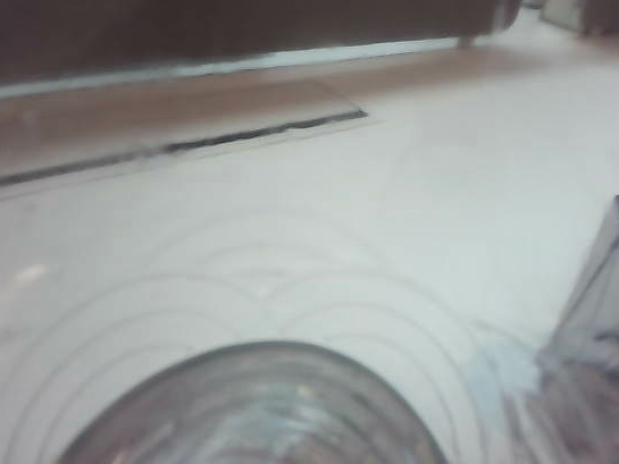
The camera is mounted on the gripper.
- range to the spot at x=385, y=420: 227 mm
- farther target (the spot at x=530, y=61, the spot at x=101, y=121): the spot at x=530, y=61
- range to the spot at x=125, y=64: 475 mm
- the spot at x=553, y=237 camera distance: 368 mm
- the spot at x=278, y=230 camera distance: 335 mm
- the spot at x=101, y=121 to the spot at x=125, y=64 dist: 79 mm
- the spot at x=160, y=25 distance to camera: 469 mm
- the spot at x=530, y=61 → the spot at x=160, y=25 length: 523 mm
